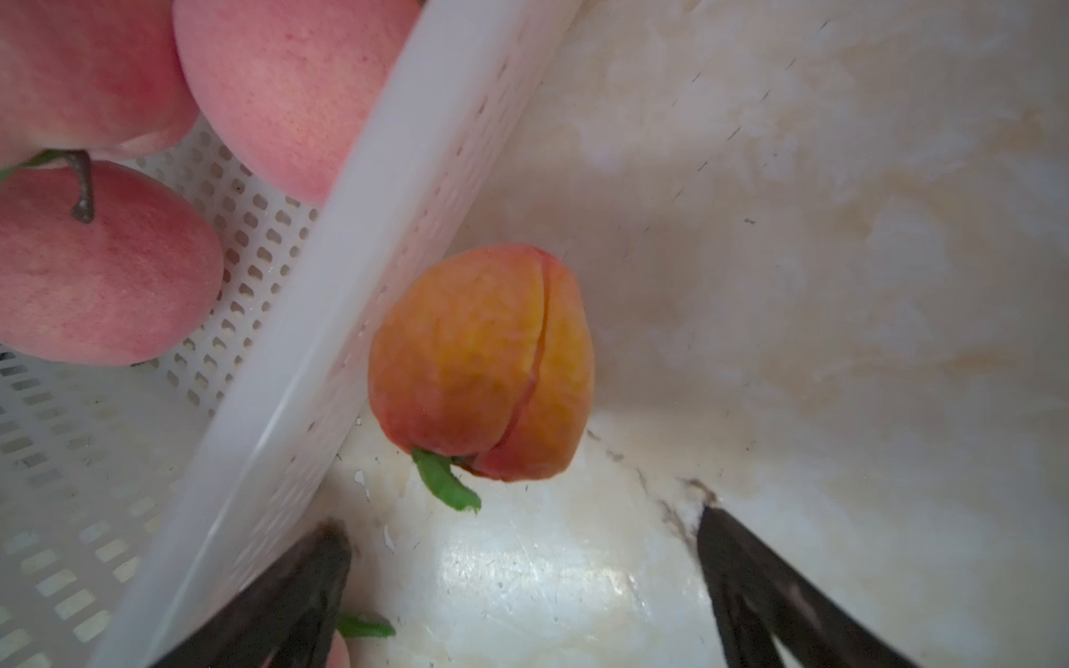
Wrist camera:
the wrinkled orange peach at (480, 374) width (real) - 7 cm
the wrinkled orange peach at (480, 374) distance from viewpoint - 10 cm
